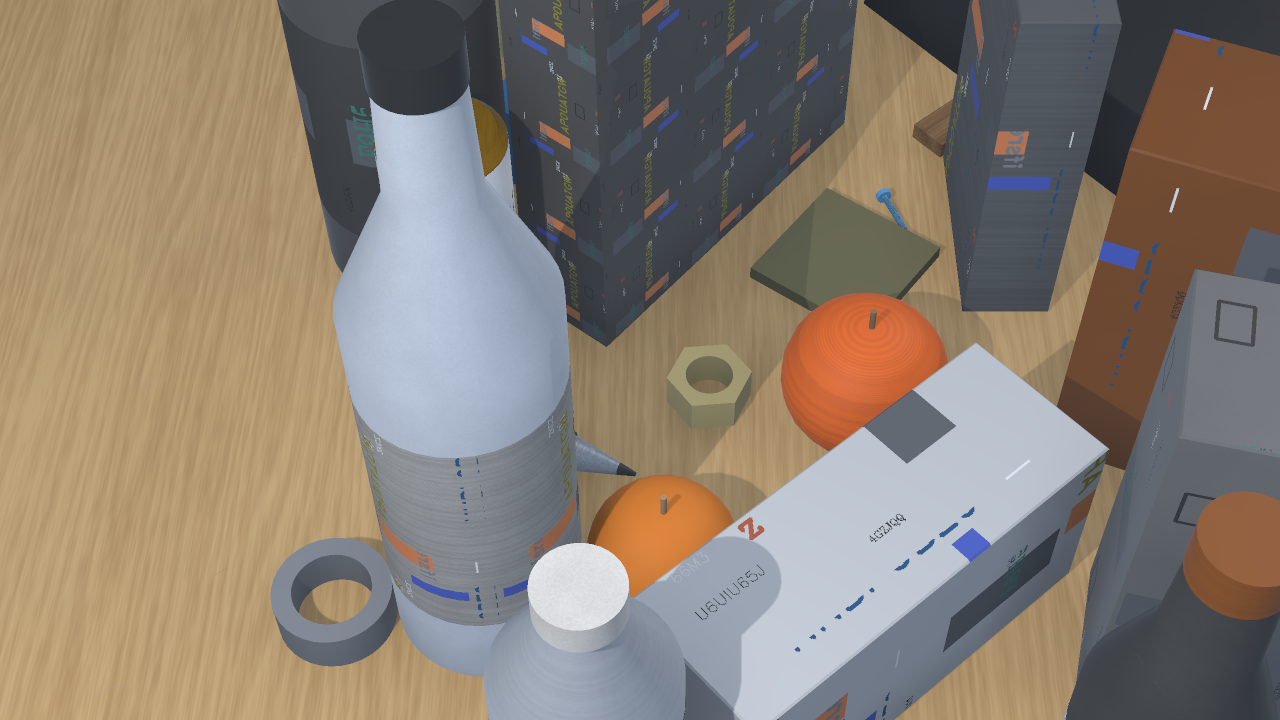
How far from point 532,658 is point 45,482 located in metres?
0.318

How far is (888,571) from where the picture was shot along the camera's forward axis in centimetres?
64.8

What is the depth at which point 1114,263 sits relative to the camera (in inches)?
27.23

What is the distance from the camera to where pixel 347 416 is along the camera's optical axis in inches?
31.61

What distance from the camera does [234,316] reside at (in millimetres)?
838

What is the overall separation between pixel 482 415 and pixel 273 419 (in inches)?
9.41

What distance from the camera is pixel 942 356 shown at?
2.483ft

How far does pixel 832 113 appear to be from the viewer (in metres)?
0.892

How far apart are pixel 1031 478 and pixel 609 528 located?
16.0 cm

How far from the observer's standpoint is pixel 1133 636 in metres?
0.542

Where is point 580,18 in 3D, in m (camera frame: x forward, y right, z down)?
(0.677, -0.022, -0.126)

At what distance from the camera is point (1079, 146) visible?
75.1cm

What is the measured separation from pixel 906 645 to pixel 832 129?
0.324 m

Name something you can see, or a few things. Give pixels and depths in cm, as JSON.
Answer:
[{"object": "box", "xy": [1022, 142], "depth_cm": 74.9}, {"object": "tile", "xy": [843, 255], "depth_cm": 84.8}]

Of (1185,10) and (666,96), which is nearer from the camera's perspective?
(666,96)

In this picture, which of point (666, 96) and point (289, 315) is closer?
point (666, 96)

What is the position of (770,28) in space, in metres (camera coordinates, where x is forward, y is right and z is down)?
(0.791, 0.056, -0.143)

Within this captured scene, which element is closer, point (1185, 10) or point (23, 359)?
point (23, 359)
